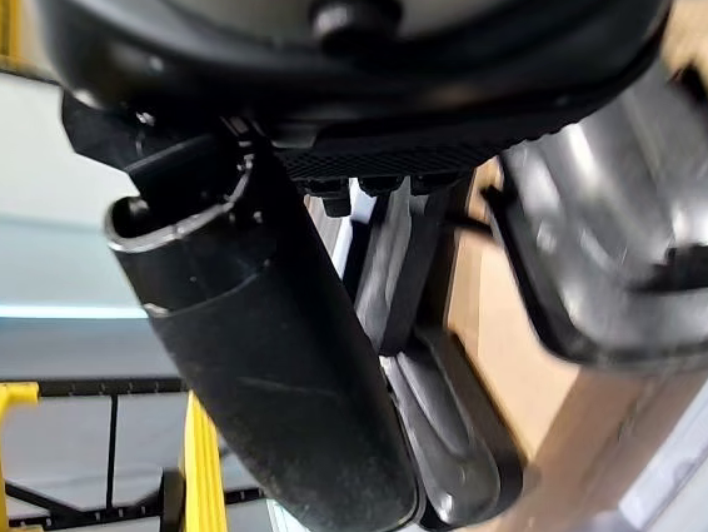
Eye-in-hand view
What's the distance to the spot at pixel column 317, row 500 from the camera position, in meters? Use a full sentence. From the lens, the spot at pixel column 317, row 500 is about 0.074 m away.
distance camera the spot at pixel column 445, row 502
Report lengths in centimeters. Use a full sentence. Measured from the camera, the spot at pixel column 445, row 502 is 33.0 cm away.
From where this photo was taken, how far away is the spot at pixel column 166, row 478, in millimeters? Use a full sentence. From the lens, the spot at pixel column 166, row 478 is about 754 mm away.
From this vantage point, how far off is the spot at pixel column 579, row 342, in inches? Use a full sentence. Along the camera's viewing axis, the spot at pixel column 579, row 342 is 9.5 in out.
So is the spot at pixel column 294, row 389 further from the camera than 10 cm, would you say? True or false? false
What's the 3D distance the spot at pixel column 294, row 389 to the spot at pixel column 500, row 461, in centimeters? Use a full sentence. The distance of the spot at pixel column 294, row 389 from the spot at pixel column 500, row 461 is about 32.1 cm.
